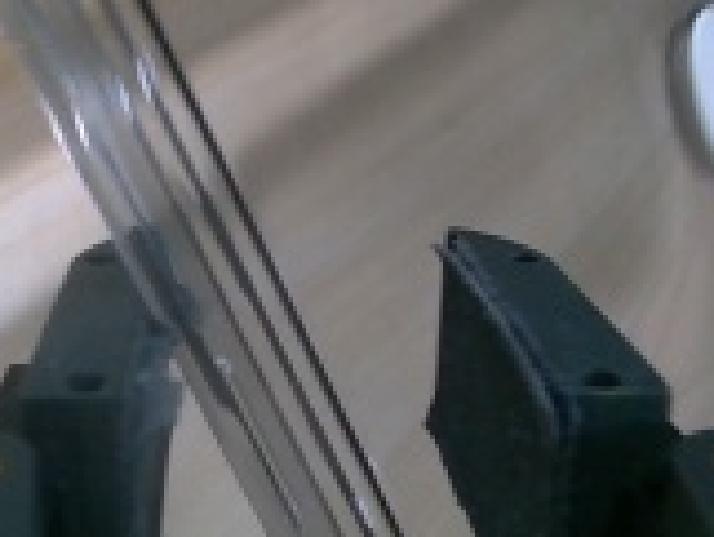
The distance between the lens and the surface at [663, 82] is three hundred thirteen millimetres.
The direct distance between the surface at [303, 277] and the lid located at [206, 268] works out to one hundred five millimetres.
Out of the lid located at [206, 268] and the surface at [694, 286], closest to the camera is the lid located at [206, 268].
